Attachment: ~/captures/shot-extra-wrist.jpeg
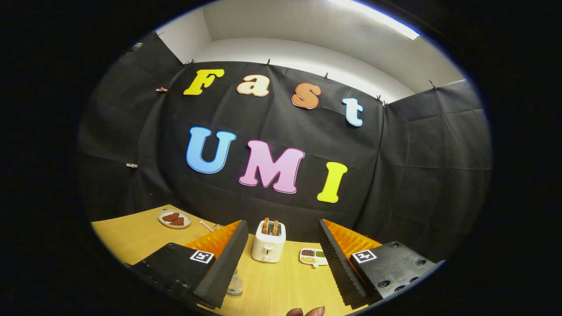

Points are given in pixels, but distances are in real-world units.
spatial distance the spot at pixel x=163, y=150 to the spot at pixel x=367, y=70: 215 cm
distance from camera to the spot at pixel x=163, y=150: 75 cm
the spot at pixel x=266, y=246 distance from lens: 46 cm
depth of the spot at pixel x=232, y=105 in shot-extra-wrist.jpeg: 83 cm
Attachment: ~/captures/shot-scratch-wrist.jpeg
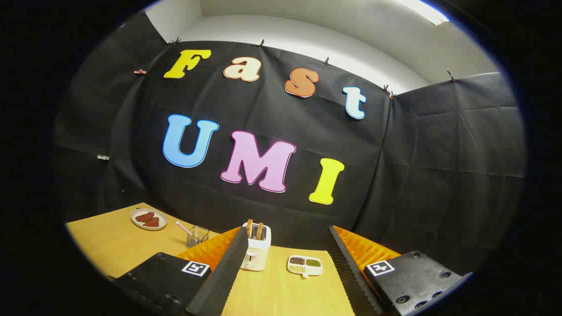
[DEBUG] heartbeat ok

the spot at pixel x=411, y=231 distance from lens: 57 cm
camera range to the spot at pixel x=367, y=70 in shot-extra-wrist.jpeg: 109 cm
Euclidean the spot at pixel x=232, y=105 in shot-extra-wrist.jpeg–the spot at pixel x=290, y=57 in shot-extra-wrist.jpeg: 81 cm
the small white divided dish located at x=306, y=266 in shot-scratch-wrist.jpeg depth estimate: 56 cm
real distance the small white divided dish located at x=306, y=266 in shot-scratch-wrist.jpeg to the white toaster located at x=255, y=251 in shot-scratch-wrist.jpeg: 28 cm
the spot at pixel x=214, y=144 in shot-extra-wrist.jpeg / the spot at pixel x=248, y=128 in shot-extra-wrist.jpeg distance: 24 cm
